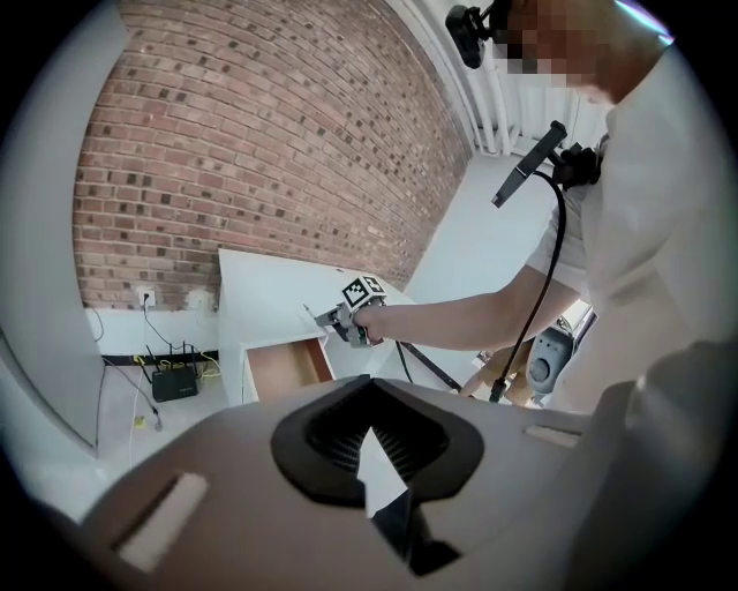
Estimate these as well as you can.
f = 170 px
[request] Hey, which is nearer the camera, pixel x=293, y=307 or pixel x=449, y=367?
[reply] pixel x=293, y=307
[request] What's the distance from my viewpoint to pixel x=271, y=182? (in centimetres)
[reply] 70 cm
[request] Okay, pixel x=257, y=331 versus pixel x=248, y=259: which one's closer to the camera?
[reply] pixel x=257, y=331
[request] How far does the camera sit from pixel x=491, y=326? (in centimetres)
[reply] 24 cm
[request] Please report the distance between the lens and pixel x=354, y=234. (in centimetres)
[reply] 122 cm
